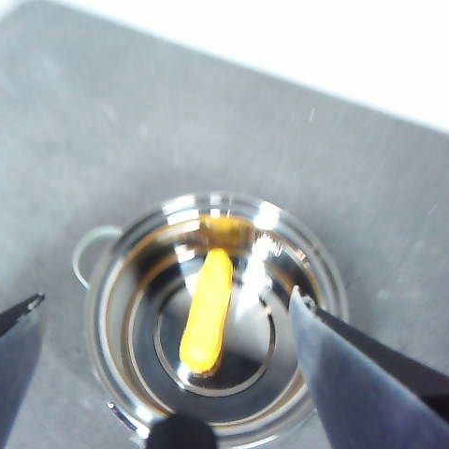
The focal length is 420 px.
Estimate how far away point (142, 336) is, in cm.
46.5
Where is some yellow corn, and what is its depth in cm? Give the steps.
Pixel: (200, 346)
Opposite edges: (195, 373), (218, 249)
Span in the image = √((218 - 195)² + (373 - 249)²) = 126 px
Real span ≈ 13.6 cm
Depth = focal length × real span / span in the image = 420 × 13.6 / 126 = 45.3 cm
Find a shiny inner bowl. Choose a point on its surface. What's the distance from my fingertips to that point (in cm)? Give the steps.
Where the fingertips would meet: at (175, 304), depth ≈ 13.4 cm
Shiny inner bowl: at (254, 397), depth ≈ 44.3 cm
Forward = object depth - fingertip depth = 44.3 - 13.4 = 30.9 cm
Right of the fingertips ≈ 8.3 cm
Down from the fingertips ≈ 15.6 cm
Straight-line distance = √(forward² + right² + down²) = √(30.9² + 8.3² + 15.6²) = 35.6 cm
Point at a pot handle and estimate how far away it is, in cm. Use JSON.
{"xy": [100, 233], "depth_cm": 58.4}
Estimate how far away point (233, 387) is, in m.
0.45
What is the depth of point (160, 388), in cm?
45.2
